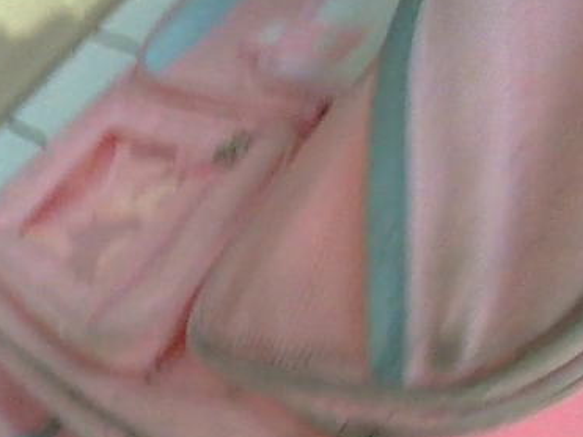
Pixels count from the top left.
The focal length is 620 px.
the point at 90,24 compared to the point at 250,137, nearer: The point at 250,137.
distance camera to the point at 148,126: 12 inches.
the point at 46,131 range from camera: 18 inches.
